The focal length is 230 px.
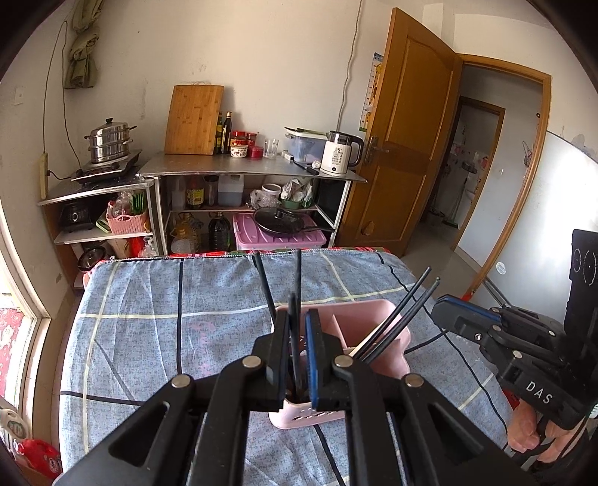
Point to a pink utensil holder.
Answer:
[365, 330]

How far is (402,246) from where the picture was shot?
6.264 ft

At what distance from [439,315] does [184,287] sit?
1.310 feet

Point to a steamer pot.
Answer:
[108, 144]

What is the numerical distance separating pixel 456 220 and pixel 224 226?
3730 mm

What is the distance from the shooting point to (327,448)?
213 millimetres

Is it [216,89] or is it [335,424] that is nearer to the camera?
[335,424]

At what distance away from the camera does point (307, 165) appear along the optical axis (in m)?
1.229

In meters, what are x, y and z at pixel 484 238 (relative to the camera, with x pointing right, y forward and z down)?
(2.234, 2.029, -0.222)

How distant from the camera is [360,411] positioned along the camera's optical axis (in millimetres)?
55

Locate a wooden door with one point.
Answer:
(403,131)

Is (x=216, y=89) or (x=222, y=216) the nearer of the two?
(x=216, y=89)

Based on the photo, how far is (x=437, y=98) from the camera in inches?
42.81

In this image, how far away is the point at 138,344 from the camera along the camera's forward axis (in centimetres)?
27.4

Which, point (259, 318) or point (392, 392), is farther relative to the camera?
point (259, 318)

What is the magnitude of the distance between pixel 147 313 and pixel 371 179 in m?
1.400

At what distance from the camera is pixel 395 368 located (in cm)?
23.4

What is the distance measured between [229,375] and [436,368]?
41.2 cm

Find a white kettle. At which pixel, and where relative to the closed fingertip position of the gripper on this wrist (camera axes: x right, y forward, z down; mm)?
[338,153], offset (220, 956, -568)

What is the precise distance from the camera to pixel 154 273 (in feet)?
1.294

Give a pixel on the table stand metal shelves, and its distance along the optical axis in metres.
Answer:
[243, 168], 1.037 metres

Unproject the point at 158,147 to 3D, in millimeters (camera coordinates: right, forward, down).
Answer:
(-836, 1102, -670)

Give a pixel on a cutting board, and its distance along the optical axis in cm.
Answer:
[194, 119], 105.2 cm
